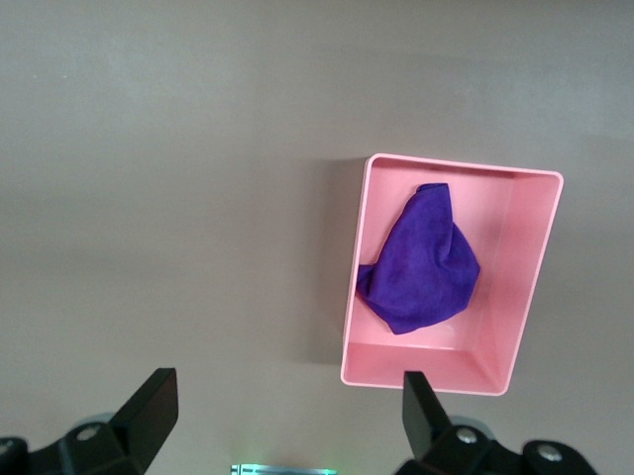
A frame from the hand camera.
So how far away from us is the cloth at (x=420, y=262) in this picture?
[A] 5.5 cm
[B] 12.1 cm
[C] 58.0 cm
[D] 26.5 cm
C
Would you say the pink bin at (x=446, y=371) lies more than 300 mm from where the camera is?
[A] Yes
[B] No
A
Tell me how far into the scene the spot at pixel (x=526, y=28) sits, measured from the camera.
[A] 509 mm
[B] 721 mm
A
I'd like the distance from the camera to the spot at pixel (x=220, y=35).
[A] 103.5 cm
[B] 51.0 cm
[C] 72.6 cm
B
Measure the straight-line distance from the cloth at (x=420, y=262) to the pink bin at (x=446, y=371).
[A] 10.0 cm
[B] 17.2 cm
B
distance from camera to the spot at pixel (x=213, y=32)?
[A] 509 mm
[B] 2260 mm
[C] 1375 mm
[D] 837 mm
A
